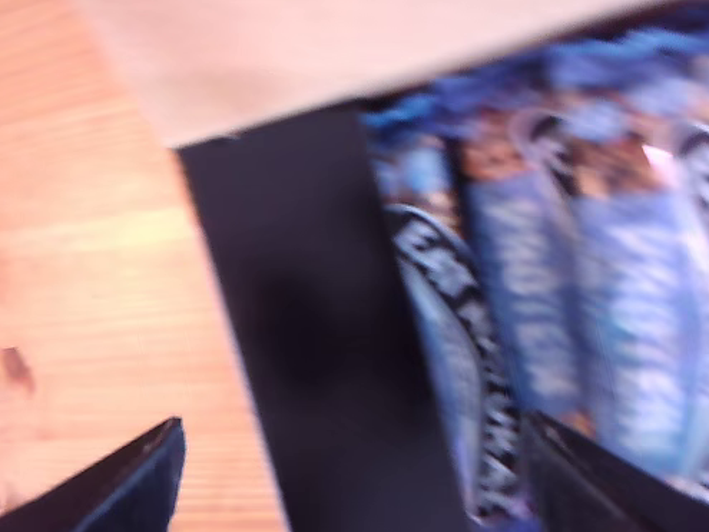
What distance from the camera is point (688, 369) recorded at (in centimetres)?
15.0

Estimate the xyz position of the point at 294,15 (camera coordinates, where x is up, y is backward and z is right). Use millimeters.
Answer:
(54, -143, -13)

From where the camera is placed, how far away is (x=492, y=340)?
0.587 feet

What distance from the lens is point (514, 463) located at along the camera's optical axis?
0.587 ft

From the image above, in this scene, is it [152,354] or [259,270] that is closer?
[259,270]

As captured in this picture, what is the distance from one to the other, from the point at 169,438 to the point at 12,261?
0.21 meters

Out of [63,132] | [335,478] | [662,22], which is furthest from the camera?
[63,132]

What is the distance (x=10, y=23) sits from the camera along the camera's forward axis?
10.71 inches

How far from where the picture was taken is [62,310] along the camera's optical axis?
0.29 meters

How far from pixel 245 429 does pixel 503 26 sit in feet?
0.64

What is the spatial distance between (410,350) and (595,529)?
68 mm

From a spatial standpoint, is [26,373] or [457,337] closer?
[457,337]

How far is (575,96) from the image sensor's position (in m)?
0.15

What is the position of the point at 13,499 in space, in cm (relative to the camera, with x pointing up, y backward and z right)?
(-11.5, -31.0, -16.7)

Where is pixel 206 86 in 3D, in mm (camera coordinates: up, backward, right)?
(43, -155, -35)

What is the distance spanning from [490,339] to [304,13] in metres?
0.10

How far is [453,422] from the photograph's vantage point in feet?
0.59

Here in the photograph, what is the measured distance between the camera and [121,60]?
155mm

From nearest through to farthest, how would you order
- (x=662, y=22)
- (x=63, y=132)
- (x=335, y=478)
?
(x=662, y=22)
(x=335, y=478)
(x=63, y=132)

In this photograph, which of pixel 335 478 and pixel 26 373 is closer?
pixel 335 478

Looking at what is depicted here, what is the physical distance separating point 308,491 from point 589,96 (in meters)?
0.12

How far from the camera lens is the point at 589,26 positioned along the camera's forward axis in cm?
14.6

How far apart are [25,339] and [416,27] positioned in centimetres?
23.9
